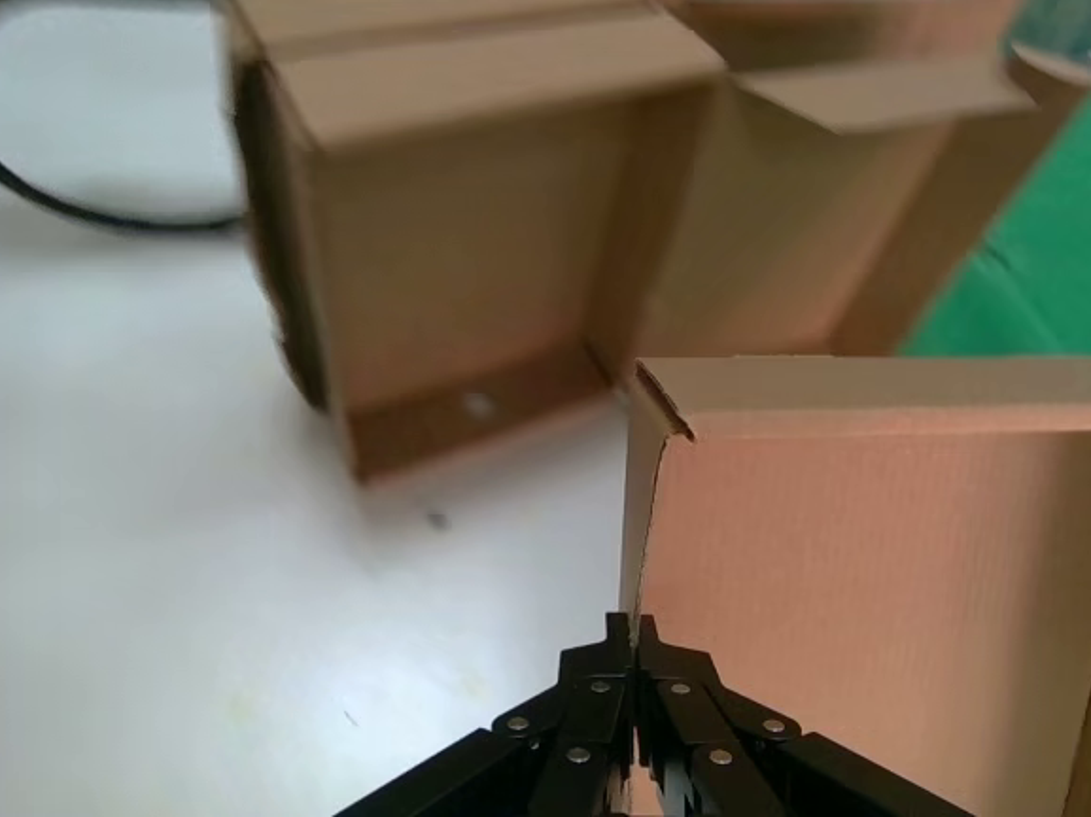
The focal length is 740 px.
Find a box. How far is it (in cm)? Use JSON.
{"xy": [520, 188], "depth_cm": 35.9}
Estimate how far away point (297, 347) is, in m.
0.381
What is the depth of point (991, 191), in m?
0.422
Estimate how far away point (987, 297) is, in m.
0.619
